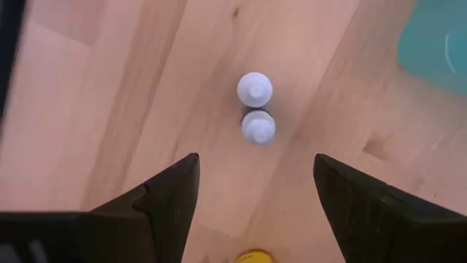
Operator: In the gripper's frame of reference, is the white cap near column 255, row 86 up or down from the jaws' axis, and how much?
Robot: Move the gripper 3.6 centimetres up.
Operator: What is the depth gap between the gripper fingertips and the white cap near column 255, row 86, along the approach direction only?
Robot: Around 1.9 centimetres to go.
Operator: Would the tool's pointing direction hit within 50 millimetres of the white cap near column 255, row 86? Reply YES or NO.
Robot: YES.
